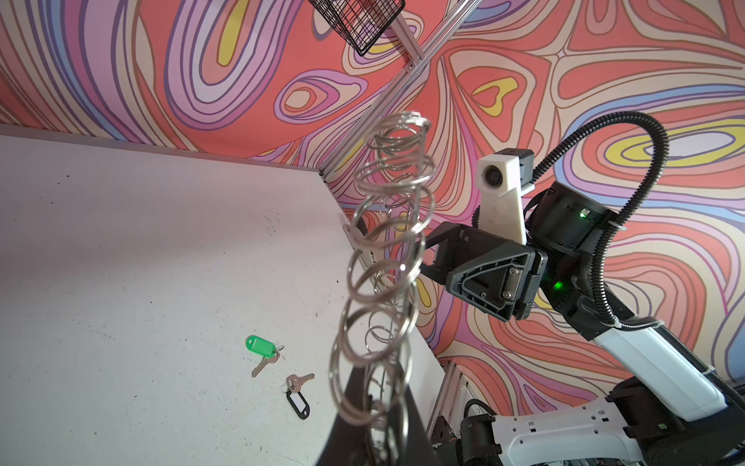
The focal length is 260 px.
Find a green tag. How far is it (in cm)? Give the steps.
Position in the image: (262, 346)
Edges: (246, 340), (274, 352)
Apparent size = √((274 - 246)² + (352 - 340)²) = 30 px
True size ≈ 4.7 cm
Distance from the camera = focal length × true size / apparent size = 260 × 4.7 / 30 = 40.7 cm
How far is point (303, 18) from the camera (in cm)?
49.9
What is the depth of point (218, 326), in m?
0.385
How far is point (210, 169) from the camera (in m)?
0.550
